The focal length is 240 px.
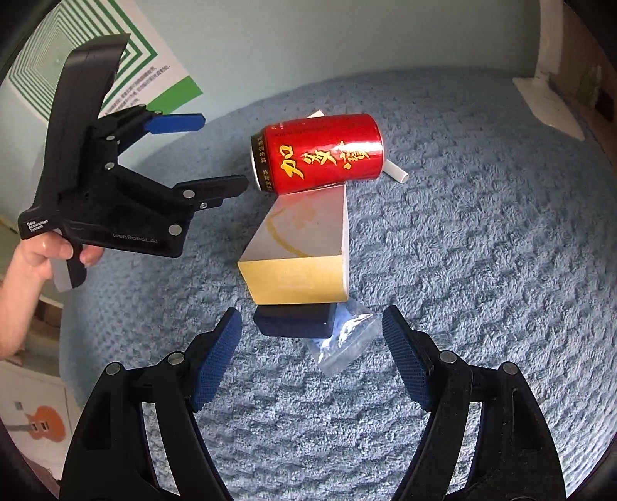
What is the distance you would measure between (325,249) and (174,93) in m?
0.462

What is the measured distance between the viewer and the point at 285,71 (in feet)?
1.094

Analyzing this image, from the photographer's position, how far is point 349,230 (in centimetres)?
22.6

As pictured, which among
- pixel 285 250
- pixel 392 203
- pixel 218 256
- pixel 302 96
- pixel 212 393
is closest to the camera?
pixel 212 393

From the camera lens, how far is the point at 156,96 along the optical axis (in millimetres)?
324

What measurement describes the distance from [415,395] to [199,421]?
24.7 cm

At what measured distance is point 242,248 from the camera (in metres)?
0.259

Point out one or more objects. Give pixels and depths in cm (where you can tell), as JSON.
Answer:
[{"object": "can", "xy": [320, 154], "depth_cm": 18.1}, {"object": "white tube", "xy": [397, 174], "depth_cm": 22.6}, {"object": "green-striped poster", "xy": [54, 54]}, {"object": "clear plastic bag", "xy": [343, 339]}]

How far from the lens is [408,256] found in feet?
0.651

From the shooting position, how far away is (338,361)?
0.182 m

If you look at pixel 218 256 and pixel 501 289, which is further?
pixel 218 256

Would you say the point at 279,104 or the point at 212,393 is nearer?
the point at 212,393

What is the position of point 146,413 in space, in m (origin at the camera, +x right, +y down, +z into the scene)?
(-0.225, 0.219, 0.205)

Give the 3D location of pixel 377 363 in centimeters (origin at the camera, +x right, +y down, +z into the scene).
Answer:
(5.4, 9.1, 17.4)

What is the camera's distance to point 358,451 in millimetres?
146

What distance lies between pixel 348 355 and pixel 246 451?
0.150 metres

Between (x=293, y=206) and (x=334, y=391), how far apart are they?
15.7 centimetres

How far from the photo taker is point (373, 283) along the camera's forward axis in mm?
200
